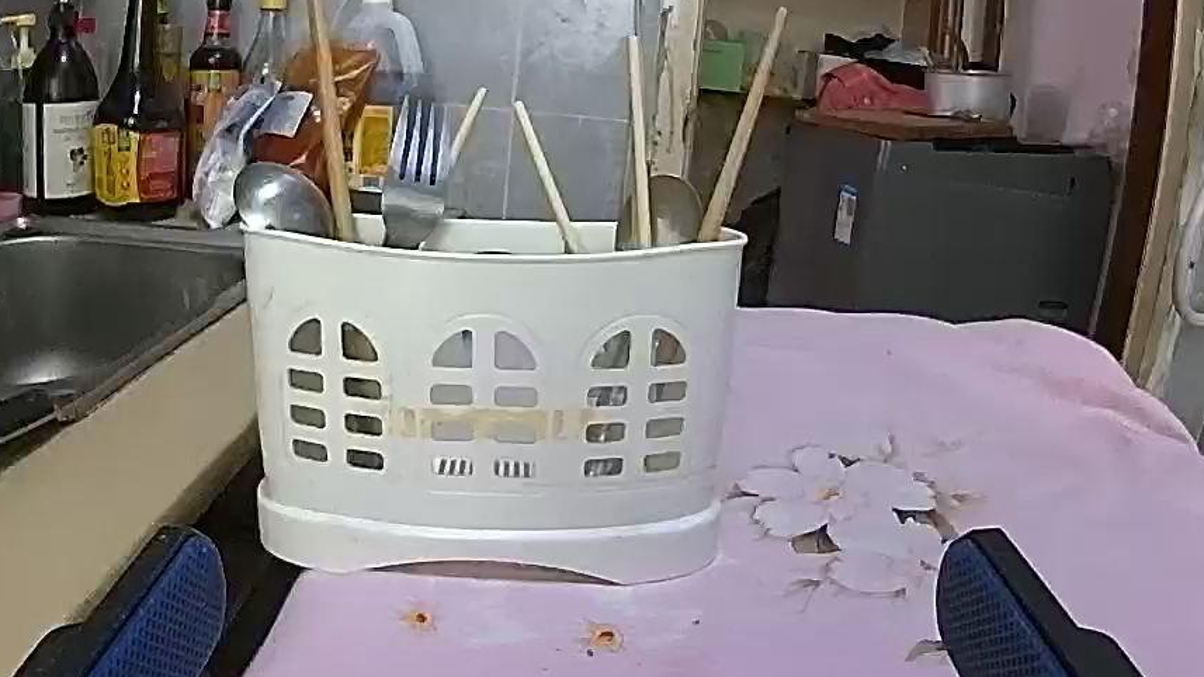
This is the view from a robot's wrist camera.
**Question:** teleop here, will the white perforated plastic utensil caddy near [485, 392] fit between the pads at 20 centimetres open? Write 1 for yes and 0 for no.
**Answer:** 1

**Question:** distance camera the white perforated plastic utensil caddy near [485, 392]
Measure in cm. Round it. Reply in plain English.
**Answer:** In camera coordinates, the white perforated plastic utensil caddy near [485, 392] has a depth of 29 centimetres.

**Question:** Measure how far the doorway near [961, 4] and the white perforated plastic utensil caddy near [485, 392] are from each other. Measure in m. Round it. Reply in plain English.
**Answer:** distance from the doorway near [961, 4] to the white perforated plastic utensil caddy near [485, 392] is roughly 2.16 metres

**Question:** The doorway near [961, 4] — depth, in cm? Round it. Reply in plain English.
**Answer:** Measured from the camera, the doorway near [961, 4] is 201 centimetres away.

